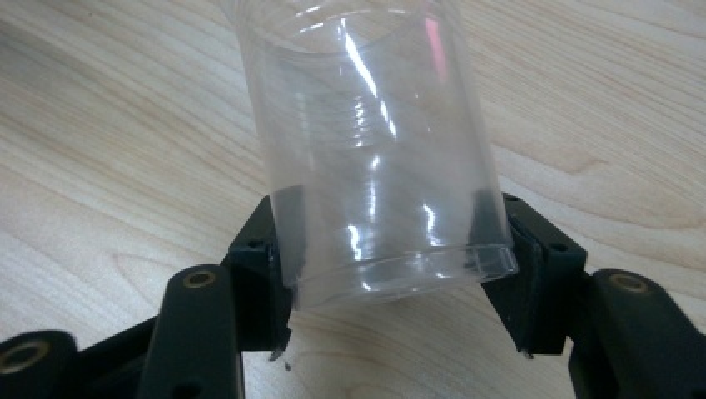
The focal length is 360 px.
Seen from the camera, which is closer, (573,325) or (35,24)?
(573,325)

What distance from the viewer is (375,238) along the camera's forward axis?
0.231 ft

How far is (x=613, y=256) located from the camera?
0.476ft

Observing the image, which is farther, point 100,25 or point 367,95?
point 100,25

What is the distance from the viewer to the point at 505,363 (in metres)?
0.133

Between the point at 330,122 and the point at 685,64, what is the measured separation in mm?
193

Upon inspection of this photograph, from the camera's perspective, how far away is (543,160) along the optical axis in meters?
0.153

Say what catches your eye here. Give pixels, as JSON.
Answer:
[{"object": "clear plastic cup", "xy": [375, 167]}]

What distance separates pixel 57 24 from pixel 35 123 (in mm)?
46

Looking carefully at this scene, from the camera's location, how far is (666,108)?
0.164 metres

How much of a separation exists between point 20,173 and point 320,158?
0.134 m

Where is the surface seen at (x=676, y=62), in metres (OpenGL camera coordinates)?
(0.154, 0.065, -0.170)

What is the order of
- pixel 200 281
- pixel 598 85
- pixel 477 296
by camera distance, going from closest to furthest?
pixel 200 281 < pixel 477 296 < pixel 598 85

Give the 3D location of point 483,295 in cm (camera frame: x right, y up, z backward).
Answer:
(5.1, -3.7, -13.8)

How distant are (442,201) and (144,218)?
11.5 centimetres

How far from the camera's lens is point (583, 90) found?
16.3 centimetres

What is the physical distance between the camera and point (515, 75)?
16.2 centimetres

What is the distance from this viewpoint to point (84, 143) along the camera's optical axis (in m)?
0.141
